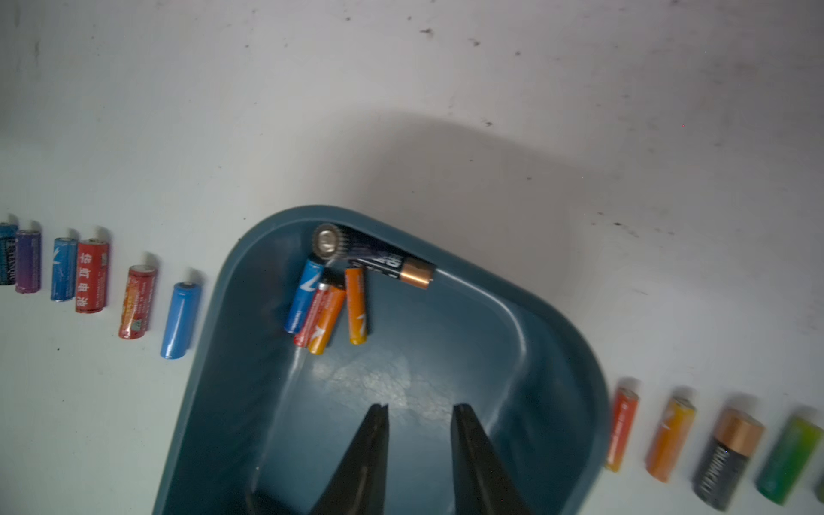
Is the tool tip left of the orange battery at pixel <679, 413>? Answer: yep
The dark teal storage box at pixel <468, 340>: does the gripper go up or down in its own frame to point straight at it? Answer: down
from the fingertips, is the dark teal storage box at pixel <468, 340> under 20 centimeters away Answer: yep
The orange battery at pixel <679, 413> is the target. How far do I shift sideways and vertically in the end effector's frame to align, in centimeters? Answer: 14.2 centimeters to the right; 5.0 centimeters down
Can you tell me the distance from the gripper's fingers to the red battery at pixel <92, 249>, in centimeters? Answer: about 24.4 centimeters
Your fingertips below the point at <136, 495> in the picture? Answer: nope
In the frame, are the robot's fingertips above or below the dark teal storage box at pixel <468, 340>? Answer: below
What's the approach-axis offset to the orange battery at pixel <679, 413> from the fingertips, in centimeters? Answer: about 4.1 centimeters
